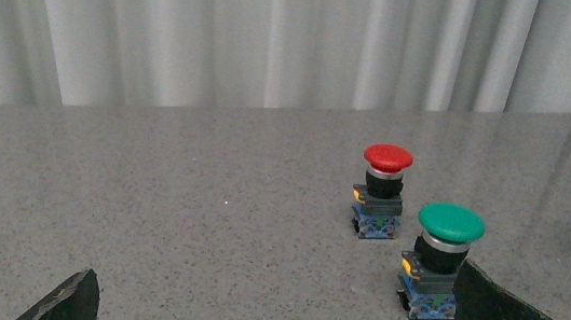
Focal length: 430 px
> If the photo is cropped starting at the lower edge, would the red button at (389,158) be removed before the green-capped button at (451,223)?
No
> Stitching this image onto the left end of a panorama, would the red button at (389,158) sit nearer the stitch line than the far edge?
Yes
